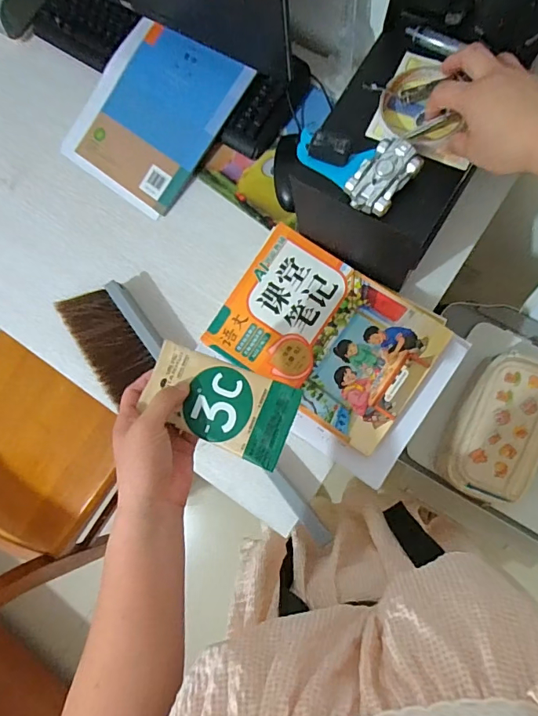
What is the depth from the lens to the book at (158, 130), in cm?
64.8
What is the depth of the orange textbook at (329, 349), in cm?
56.0
